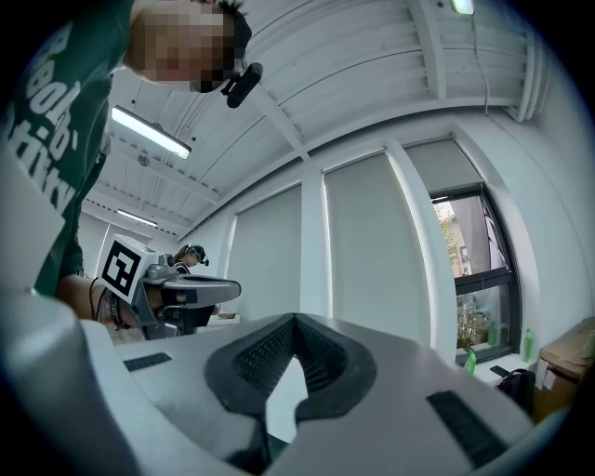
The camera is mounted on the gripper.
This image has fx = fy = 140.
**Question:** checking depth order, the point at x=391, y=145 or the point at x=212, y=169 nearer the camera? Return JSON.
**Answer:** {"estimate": "point at x=391, y=145"}

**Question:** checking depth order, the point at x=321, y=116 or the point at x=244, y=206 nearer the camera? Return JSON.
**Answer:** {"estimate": "point at x=321, y=116"}

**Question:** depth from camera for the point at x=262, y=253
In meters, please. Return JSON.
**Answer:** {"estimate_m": 1.83}

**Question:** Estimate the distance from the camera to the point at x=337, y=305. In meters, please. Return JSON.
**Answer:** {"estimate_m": 1.11}

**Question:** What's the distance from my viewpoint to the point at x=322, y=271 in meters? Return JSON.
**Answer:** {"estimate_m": 1.12}

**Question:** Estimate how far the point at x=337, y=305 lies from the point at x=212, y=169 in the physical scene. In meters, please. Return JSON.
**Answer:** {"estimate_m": 2.69}

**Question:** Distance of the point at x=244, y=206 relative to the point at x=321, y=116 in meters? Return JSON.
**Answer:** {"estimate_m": 1.78}

